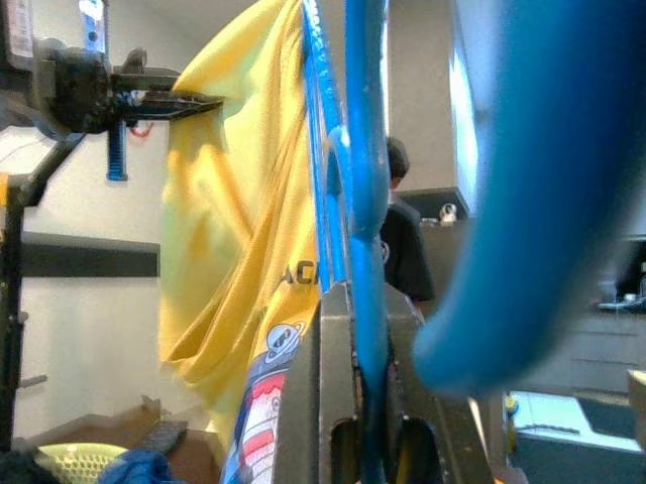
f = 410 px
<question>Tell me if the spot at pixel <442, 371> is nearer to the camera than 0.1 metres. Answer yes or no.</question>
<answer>Yes</answer>
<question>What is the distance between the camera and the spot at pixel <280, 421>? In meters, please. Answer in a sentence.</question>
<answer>It's about 0.065 metres away.</answer>
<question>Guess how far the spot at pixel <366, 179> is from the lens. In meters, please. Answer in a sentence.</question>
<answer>I'd estimate 0.065 metres.</answer>
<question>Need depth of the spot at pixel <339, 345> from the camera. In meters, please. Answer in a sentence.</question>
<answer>That's 0.072 metres.</answer>
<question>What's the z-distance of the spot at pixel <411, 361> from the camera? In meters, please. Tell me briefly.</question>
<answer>Maybe 0.068 metres.</answer>
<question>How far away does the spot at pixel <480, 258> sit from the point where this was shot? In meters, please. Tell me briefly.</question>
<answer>0.056 metres or so.</answer>
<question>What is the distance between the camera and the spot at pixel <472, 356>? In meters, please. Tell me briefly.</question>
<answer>Depth: 0.054 metres.</answer>
